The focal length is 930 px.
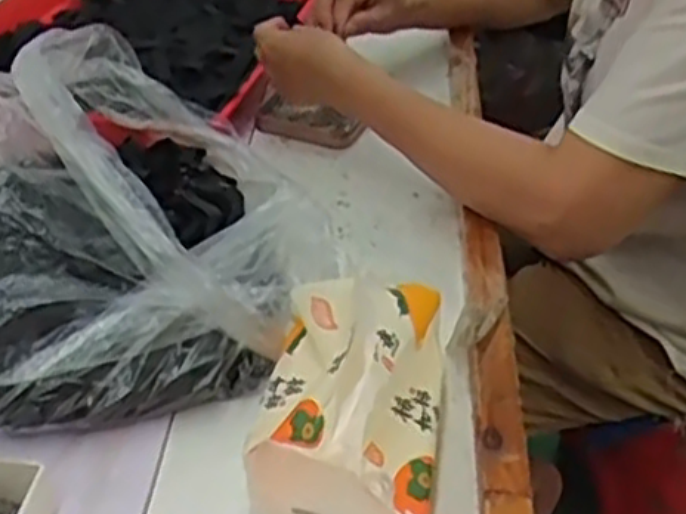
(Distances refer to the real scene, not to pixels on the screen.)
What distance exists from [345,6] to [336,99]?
10.9 cm

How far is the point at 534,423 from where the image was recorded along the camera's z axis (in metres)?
0.831

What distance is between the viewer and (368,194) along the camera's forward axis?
761 millimetres

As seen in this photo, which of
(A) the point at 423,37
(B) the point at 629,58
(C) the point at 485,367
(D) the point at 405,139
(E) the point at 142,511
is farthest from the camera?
(A) the point at 423,37

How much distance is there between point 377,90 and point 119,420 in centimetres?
31.9

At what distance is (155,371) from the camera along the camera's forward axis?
0.532 m

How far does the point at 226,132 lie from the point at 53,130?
171 millimetres

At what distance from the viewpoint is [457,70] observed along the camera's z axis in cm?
86.5

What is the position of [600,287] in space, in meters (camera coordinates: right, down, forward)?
(0.219, 0.026, 0.801)

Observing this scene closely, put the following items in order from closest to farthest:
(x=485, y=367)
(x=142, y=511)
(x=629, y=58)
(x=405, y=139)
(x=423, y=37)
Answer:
(x=142, y=511) → (x=485, y=367) → (x=629, y=58) → (x=405, y=139) → (x=423, y=37)

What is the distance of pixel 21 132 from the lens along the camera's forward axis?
1.808 feet

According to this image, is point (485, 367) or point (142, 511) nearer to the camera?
point (142, 511)

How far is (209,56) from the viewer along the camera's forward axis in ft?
2.928

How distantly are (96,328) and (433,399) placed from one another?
19.3cm

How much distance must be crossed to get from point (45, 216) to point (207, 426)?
15.4 cm

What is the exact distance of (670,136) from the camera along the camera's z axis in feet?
1.922

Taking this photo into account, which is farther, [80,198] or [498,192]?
[498,192]

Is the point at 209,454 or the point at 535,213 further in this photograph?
the point at 535,213

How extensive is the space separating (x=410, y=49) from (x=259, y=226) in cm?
33.1

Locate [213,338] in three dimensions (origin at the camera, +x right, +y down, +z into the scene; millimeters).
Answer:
(-76, 48, 551)

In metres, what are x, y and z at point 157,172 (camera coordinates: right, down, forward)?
(-0.126, -0.058, 0.632)

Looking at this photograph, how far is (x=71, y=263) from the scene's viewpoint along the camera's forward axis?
0.530m

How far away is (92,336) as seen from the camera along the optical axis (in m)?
0.522
